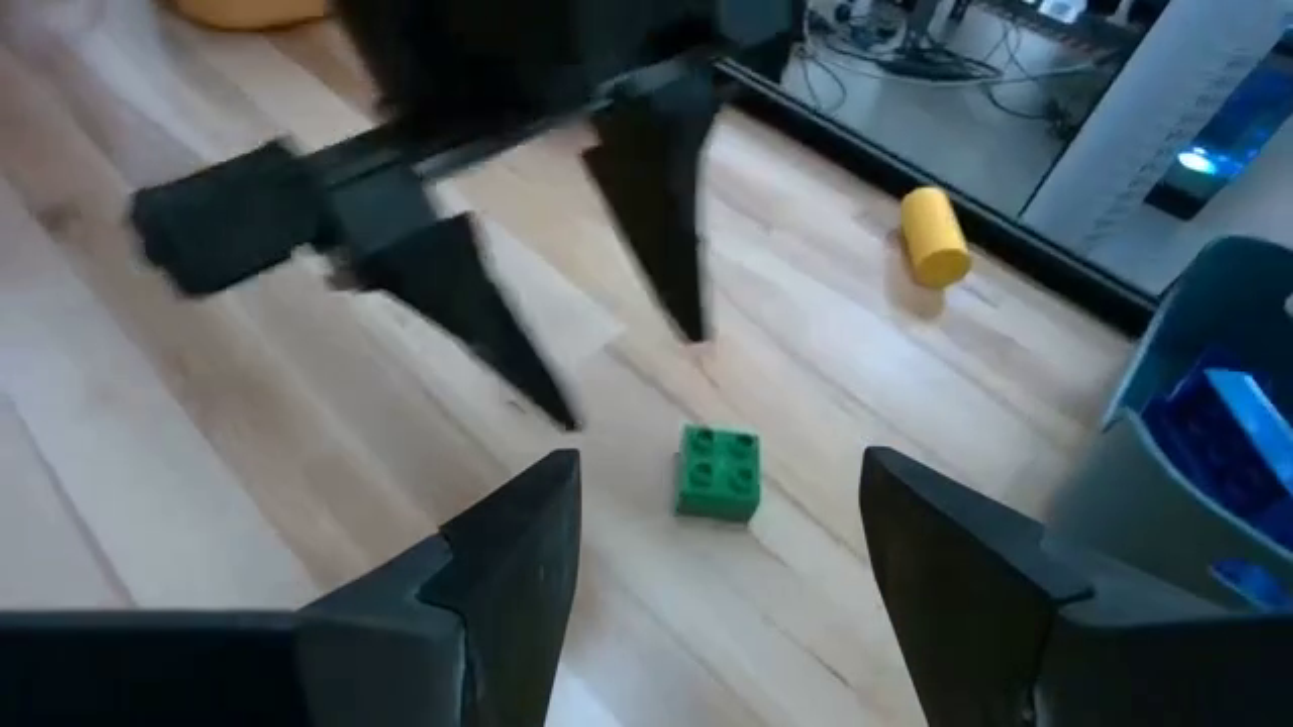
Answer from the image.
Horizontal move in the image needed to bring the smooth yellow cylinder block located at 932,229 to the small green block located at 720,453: left.
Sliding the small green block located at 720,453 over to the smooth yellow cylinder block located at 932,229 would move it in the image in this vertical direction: up.
